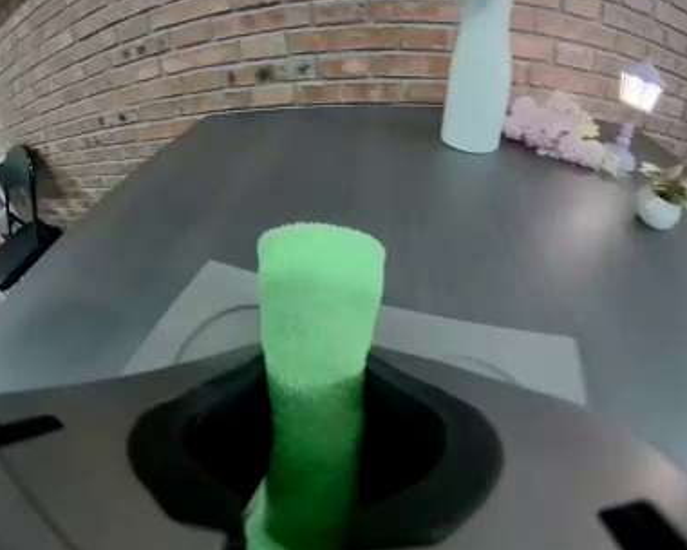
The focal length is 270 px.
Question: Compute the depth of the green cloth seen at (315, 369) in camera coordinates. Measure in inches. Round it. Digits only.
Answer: 4

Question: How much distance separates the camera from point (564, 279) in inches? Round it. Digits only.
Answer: 9

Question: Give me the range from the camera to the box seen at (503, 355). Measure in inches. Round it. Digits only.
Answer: 5

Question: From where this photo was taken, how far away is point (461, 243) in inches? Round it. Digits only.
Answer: 10

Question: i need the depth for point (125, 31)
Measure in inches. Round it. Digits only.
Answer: 15

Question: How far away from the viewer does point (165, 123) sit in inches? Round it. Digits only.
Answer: 24

